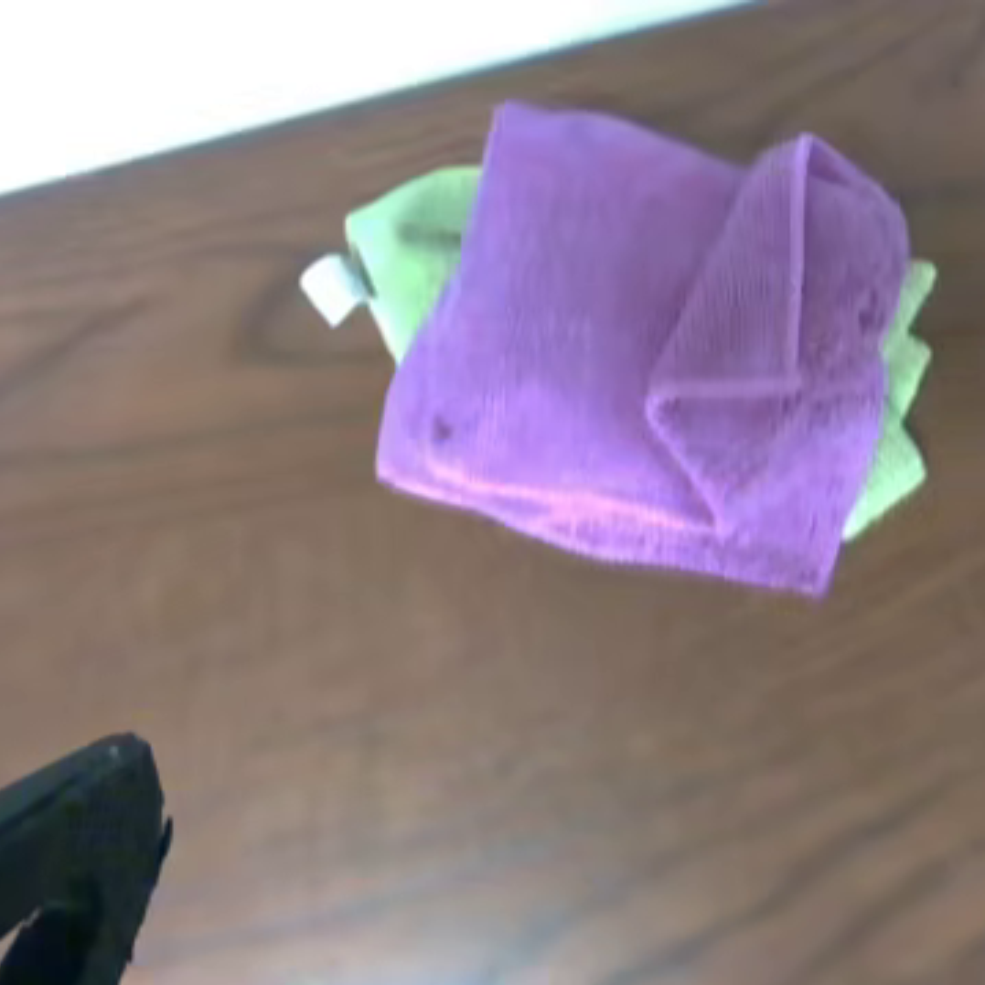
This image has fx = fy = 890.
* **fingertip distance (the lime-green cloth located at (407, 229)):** 26.6 centimetres
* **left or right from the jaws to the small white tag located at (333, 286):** left
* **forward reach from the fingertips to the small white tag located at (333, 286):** 24.5 centimetres
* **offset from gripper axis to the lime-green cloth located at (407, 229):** 6.5 centimetres to the left; 2.4 centimetres up
